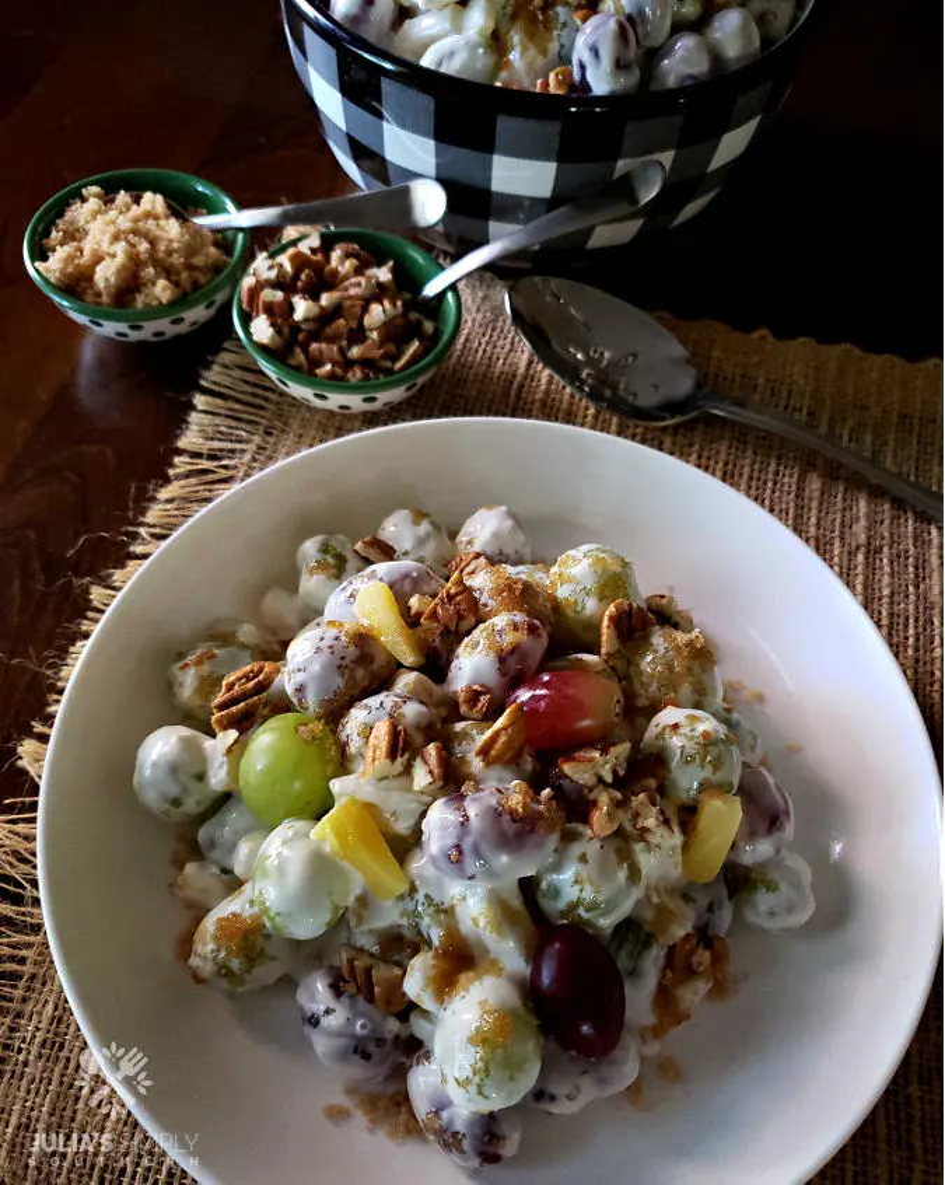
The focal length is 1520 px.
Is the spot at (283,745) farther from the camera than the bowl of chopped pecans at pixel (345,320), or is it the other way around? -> The bowl of chopped pecans at pixel (345,320) is farther.
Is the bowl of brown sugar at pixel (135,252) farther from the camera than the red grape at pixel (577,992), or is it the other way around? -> The bowl of brown sugar is farther.
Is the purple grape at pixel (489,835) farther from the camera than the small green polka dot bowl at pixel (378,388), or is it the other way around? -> The small green polka dot bowl is farther.
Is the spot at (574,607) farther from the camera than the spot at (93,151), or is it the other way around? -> The spot at (93,151) is farther.
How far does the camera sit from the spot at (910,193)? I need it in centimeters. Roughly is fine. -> Approximately 48 cm.
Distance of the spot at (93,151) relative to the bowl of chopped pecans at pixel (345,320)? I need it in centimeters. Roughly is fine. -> Looks like 13 cm.
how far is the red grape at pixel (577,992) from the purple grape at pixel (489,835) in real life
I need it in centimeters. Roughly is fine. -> Estimated: 4 cm.
